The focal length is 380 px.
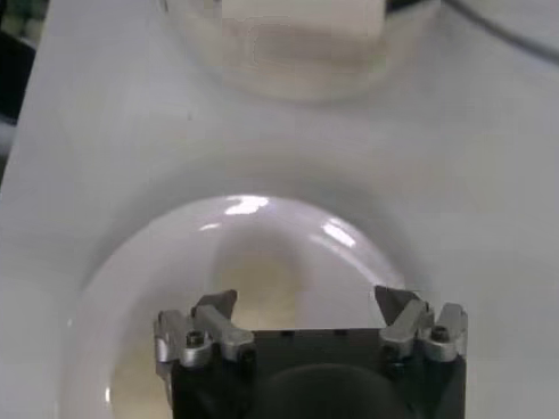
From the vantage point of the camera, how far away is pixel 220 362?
0.476 feet

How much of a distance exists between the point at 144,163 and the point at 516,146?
373 millimetres

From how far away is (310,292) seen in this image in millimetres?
341

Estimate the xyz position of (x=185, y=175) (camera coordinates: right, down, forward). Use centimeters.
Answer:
(-8.9, -3.2, 36.2)

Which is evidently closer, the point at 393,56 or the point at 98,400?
the point at 98,400

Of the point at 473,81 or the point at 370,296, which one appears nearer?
the point at 370,296

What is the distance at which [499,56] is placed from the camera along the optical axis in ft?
1.282

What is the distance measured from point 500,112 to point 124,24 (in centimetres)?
39.5

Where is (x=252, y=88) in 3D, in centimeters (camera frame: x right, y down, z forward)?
(-2.7, -12.0, 37.7)

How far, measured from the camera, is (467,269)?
0.354 metres

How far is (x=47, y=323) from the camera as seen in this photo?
33.7cm

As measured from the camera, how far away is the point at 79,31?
0.386 meters

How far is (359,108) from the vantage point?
14.87 inches

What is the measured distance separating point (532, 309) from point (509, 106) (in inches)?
8.15

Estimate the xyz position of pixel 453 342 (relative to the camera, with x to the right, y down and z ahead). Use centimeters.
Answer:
(7.0, 5.3, 14.6)

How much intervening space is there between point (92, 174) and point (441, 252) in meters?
0.338

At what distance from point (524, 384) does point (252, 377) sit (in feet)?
1.086

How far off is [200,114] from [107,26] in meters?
0.132

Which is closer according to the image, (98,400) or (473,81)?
(98,400)

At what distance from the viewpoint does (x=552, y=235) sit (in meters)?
0.362

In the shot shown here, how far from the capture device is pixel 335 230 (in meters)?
0.341
